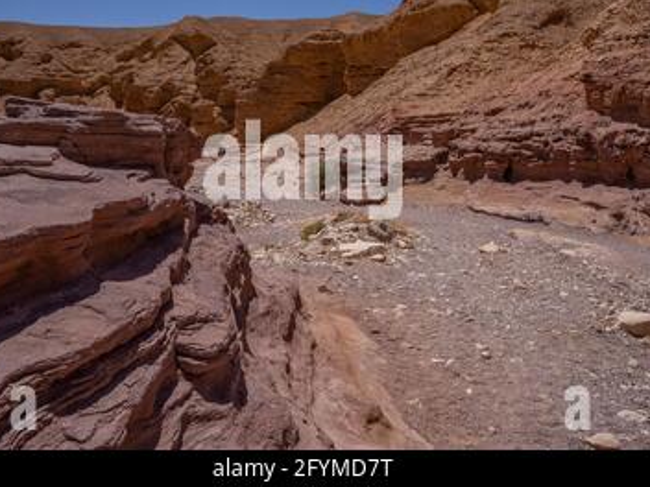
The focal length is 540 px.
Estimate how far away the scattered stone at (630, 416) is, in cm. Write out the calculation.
Endpoints: (617, 413), (647, 419)
True size ≈ 29.0 cm
Size in the image = √((647 − 617)² + (419 − 413)²) = 31 px
Distance = focal length × true size / size in the image = 540 × 29.0 / 31 = 505.2 cm
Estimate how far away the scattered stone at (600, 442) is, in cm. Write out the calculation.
Endpoints: (585, 441), (620, 441)
True size ≈ 30.6 cm
Size in the image = 620 − 585 = 35 px
Distance = focal length × true size / size in the image = 540 × 30.6 / 35 = 472.1 cm
